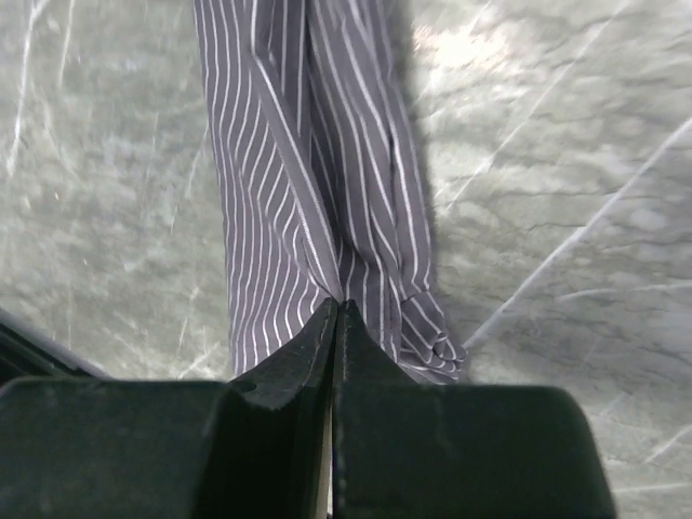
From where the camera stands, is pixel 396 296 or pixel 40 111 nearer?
pixel 396 296

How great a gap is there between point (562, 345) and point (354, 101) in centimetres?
12.1

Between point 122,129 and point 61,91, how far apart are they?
51 millimetres

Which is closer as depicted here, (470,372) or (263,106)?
(263,106)

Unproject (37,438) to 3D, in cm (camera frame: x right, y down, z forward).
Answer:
(-2.4, 1.4, 3.1)

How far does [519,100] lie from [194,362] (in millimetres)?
222

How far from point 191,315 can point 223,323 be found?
0.91 inches

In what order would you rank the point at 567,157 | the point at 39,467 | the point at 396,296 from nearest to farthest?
the point at 39,467, the point at 567,157, the point at 396,296

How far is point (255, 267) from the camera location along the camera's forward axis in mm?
194

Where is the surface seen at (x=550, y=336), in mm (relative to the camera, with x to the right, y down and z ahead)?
(76, 31, 163)

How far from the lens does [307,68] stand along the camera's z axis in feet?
0.507

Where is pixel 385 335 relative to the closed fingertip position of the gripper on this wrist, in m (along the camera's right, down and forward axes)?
(0.018, 0.012, 0.017)

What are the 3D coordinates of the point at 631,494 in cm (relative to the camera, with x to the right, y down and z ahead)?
(11.0, 9.4, 16.6)

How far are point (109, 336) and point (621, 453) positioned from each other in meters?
0.295

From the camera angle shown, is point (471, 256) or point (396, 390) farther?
point (471, 256)

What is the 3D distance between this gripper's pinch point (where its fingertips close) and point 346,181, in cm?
4.9

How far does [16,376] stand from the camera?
1.104 feet

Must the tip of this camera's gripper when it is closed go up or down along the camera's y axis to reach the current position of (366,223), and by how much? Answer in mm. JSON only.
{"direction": "up", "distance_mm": 31}

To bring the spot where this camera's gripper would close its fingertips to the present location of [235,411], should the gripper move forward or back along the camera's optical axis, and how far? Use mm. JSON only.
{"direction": "back", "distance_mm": 112}

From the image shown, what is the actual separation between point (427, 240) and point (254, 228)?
0.252 ft

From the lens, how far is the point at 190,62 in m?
0.198

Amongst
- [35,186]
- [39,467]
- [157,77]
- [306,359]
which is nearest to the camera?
[39,467]

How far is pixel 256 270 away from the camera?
194 mm

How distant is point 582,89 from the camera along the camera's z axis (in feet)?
0.450

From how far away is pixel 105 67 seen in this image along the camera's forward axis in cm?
22.1

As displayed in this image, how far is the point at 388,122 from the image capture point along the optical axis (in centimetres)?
15.5

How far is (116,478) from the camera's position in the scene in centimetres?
3.0
